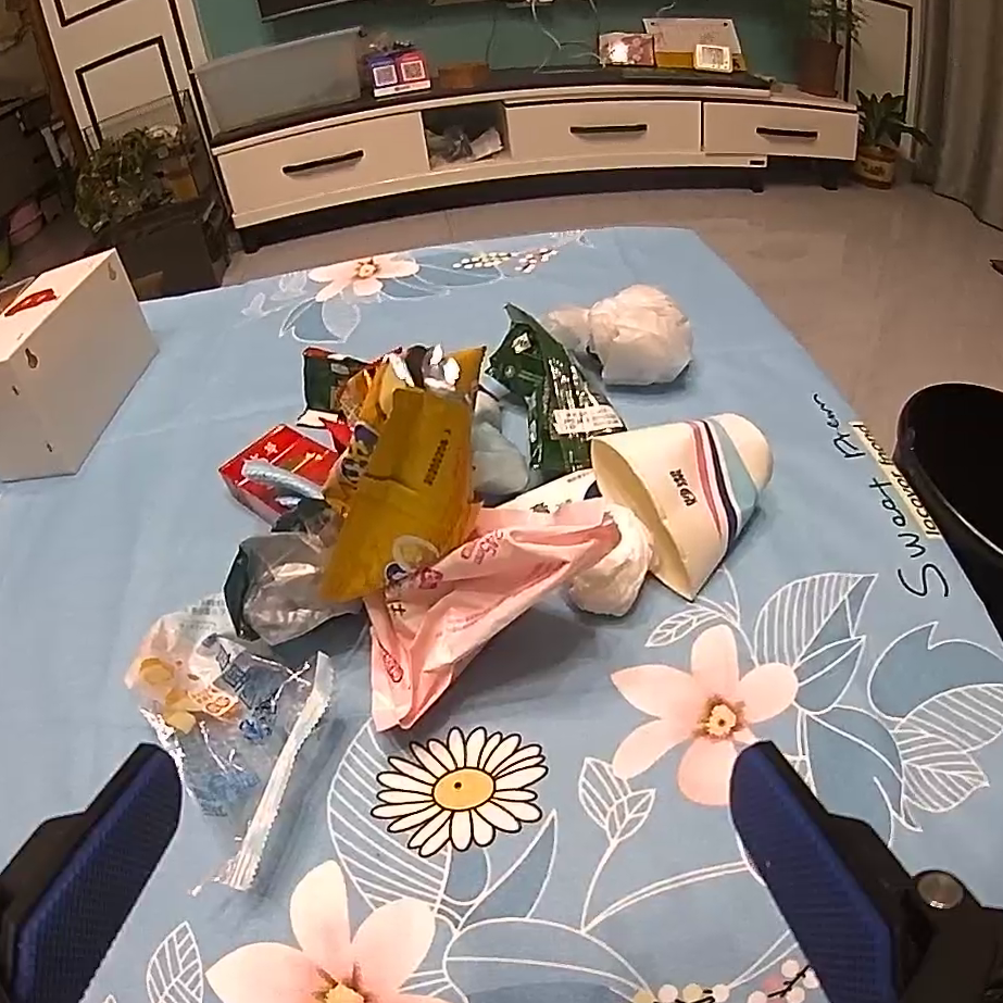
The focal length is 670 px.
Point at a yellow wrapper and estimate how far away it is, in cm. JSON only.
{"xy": [400, 484], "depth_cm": 24.2}
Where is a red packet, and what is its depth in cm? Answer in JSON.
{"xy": [275, 467], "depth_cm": 36.9}
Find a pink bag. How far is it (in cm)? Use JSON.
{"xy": [471, 603], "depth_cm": 26.6}
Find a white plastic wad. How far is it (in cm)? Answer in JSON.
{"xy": [639, 331], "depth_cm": 40.4}
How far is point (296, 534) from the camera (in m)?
0.291
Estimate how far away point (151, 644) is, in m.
0.301
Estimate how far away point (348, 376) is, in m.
0.437
